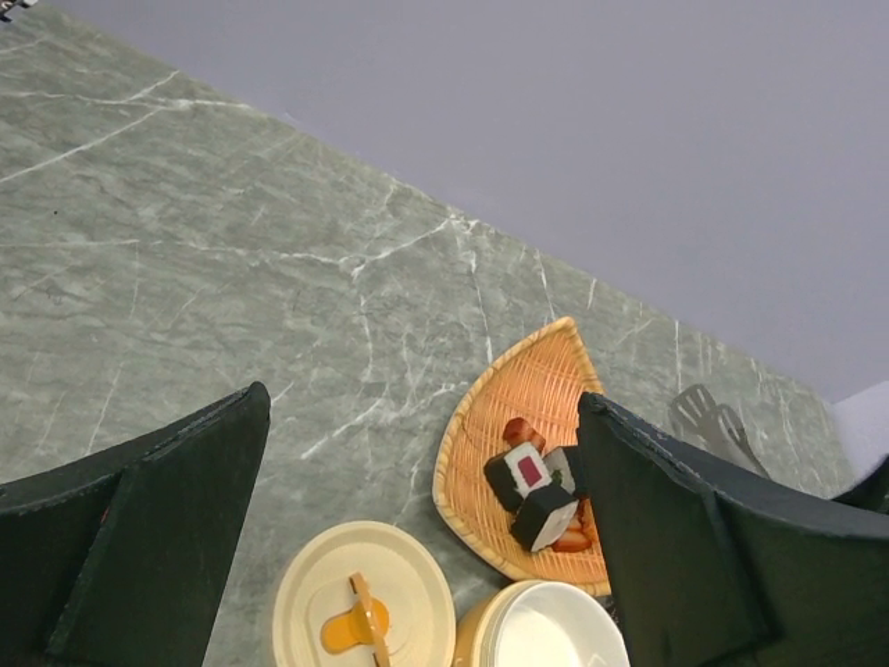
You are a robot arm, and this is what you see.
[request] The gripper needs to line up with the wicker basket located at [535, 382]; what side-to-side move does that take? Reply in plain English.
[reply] Centering the tool tip on the wicker basket calls for a sideways translation of 0.085 m to the right.
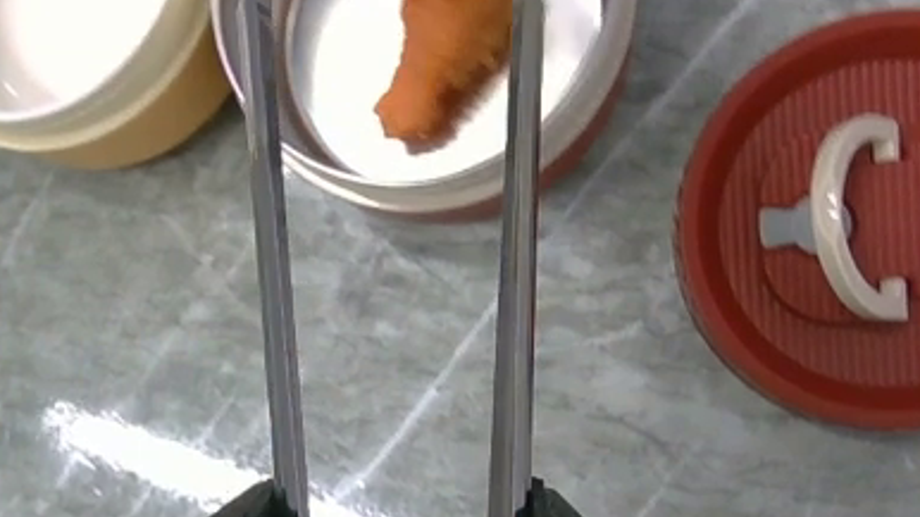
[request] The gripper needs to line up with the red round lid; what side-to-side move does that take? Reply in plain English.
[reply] Centering the tool tip on the red round lid calls for a sideways translation of 0.133 m to the right.
